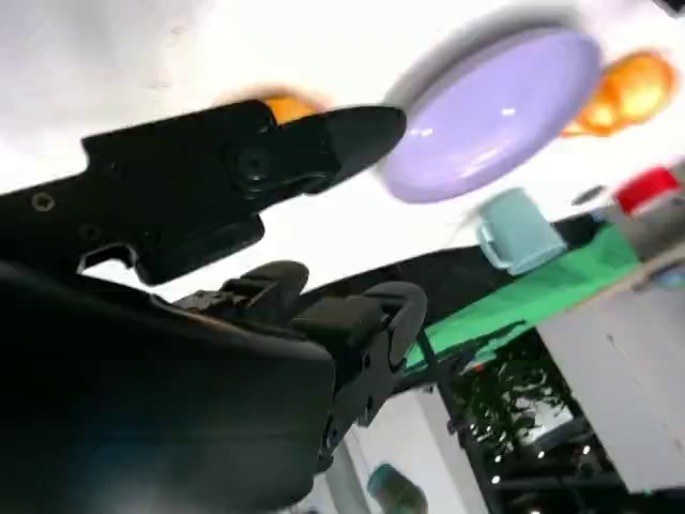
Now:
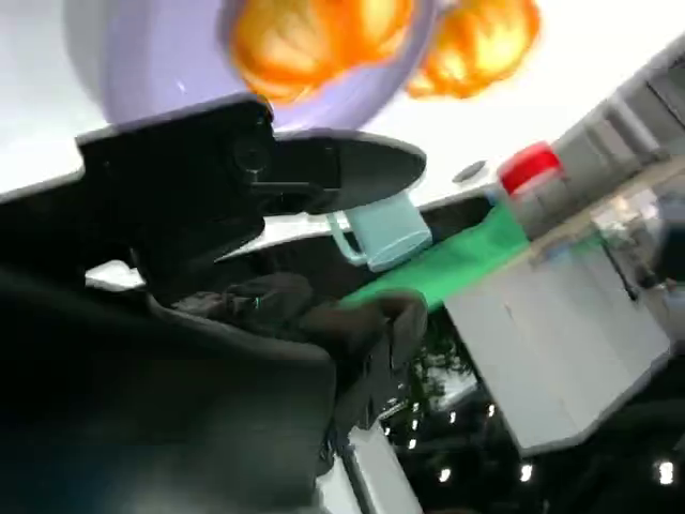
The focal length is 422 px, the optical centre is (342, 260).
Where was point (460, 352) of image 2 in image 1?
[552, 383]
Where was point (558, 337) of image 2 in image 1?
[669, 370]
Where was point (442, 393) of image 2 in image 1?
[532, 426]
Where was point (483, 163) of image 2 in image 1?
[599, 187]
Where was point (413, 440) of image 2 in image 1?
[497, 477]
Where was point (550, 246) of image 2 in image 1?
[658, 270]
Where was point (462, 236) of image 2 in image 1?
[574, 254]
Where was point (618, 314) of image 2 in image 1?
out of view
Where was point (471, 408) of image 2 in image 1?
[565, 448]
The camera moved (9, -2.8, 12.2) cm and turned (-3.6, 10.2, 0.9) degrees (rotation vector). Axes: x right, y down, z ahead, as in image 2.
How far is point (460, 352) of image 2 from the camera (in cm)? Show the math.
Match in image 1: (552, 383)
Lens distortion: small
Corrected for the turn = (552, 383) rotated by (3.6, -10.2, -0.9) degrees = (464, 345)
Parallax in y = 345 - 352 = -7 px, too small to triangulate
Depth by eye ≈ 406.8 cm
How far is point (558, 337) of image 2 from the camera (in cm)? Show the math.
Match in image 1: (669, 370)
Lens distortion: small
Corrected for the turn = (669, 370) rotated by (3.6, -10.2, -0.9) degrees = (560, 328)
Parallax in y = 328 - 337 = -9 px, too small to triangulate
Depth by eye ≈ 239.7 cm
